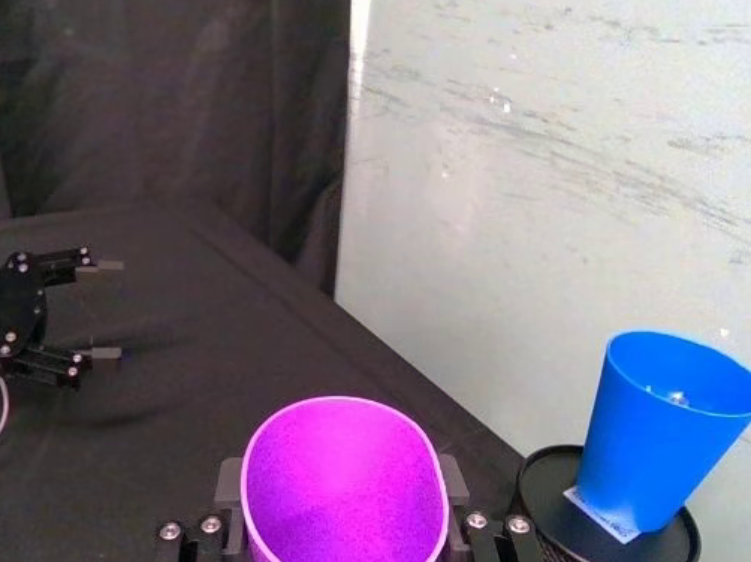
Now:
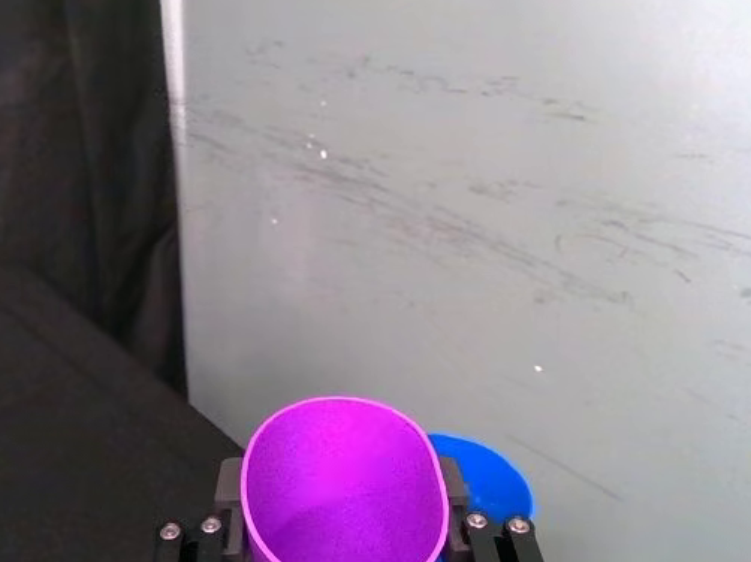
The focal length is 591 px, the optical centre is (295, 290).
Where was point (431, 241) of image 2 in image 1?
[617, 197]
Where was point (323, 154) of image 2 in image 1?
[507, 108]
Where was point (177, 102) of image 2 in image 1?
[356, 57]
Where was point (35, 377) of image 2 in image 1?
[228, 290]
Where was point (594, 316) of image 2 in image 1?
out of view
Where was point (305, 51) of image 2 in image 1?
[500, 3]
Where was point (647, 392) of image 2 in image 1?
out of view
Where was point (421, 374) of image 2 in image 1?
[586, 332]
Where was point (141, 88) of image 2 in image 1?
[326, 41]
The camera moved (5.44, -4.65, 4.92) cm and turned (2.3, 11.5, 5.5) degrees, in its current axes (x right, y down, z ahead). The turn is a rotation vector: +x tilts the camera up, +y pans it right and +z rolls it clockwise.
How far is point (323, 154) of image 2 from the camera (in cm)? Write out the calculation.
Same point in image 1: (507, 108)
Lens distortion: small
With the camera's turn undone = (507, 108) rotated by (-2.3, -11.5, -5.5) degrees = (363, 129)
Disparity in x = 363 - 323 = 40 px
Pixels from centre = 363 - 295 = 68 px
Depth = (focal length * move right - pixels from centre * move ahead) / disparity = (591 * 5.44 - 68 * 4.92) / 40 = (3215.04 - 334.56) / 40 = 2880.48 / 40 = 72.0 cm
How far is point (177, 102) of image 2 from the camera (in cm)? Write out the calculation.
Same point in image 1: (356, 57)
Lens distortion: small
With the camera's turn undone = (356, 57) rotated by (-2.3, -11.5, -5.5) degrees = (216, 84)
Disparity in x = 216 - 177 = 39 px
Pixels from centre = 216 - 295 = -79 px
Depth = (focal length * move right - pixels from centre * move ahead) / disparity = (591 * 5.44 - (-79) * 4.92) / 39 = (3215.04 - (-388.68)) / 39 = 3603.72 / 39 = 92.4 cm
